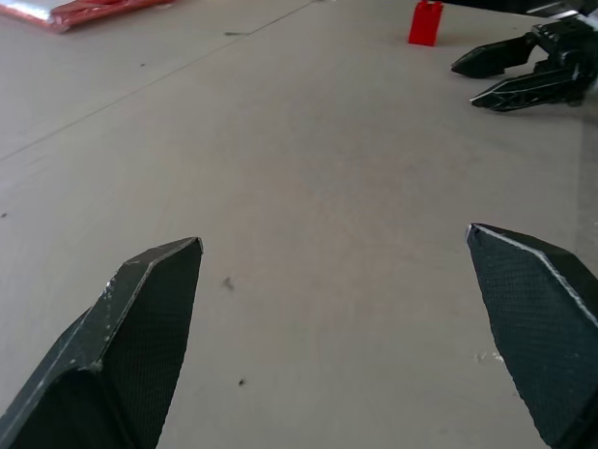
> depth of the red cube at column 426, row 21
16.3 inches
> What's the extra depth of the point at column 101, row 101 beyond the point at column 290, row 230?
4.1 inches
> Okay, the point at column 516, row 165 versus the point at column 254, row 95: which one's closer to the camera?
the point at column 516, row 165
> How much is the distance from the point at column 516, row 165 to the red cube at column 426, row 21?
9.5 inches
> Tell me how far into the scene the point at column 546, row 78 sits, measured from the camera.
12.1 inches
> what depth is the point at column 251, row 49 at
15.8 inches
